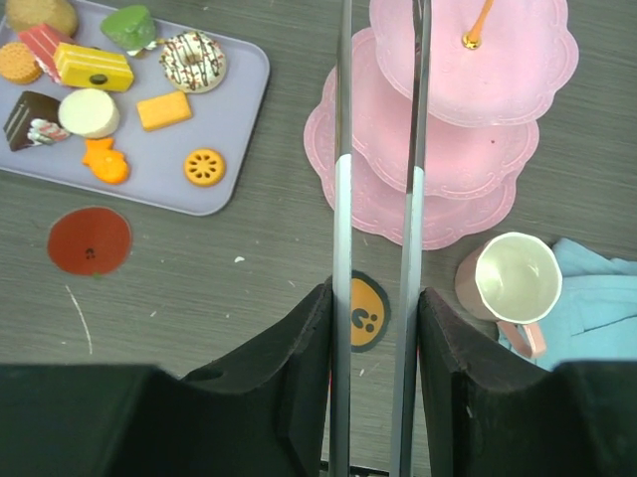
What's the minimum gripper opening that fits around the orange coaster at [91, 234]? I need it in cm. Approximately 8.7 cm.
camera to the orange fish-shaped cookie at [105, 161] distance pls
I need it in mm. I'd estimate 466 mm.
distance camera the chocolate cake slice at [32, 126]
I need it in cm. 44.6 cm from the camera.
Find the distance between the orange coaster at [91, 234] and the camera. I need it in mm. About 469 mm from the camera.
